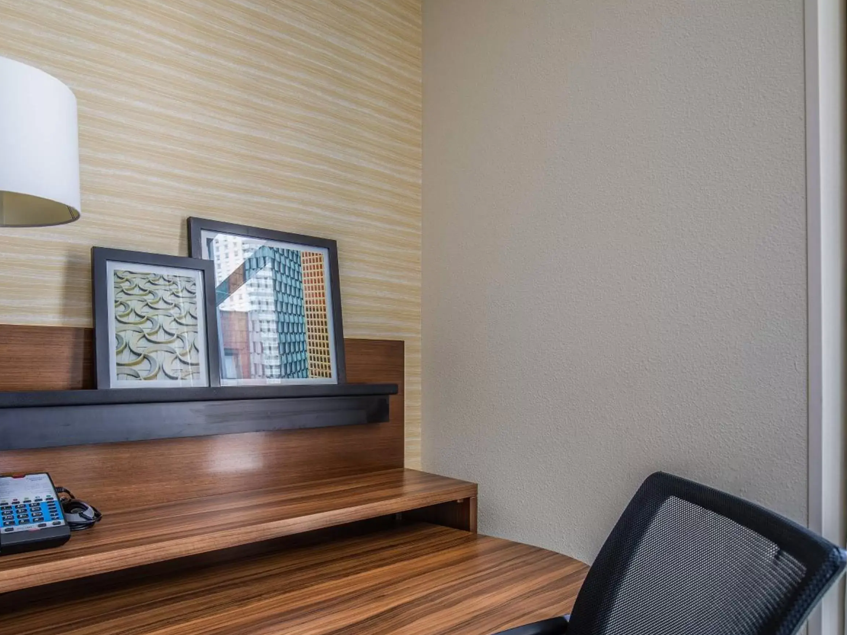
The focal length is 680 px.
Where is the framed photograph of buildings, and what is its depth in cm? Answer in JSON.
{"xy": [273, 303], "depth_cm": 168.1}
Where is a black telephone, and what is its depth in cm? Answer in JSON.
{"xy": [7, 514], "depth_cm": 117.9}
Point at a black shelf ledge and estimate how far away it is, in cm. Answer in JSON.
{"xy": [142, 413], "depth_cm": 140.6}
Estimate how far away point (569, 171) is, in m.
1.601
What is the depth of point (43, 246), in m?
1.371
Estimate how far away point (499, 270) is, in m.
1.763
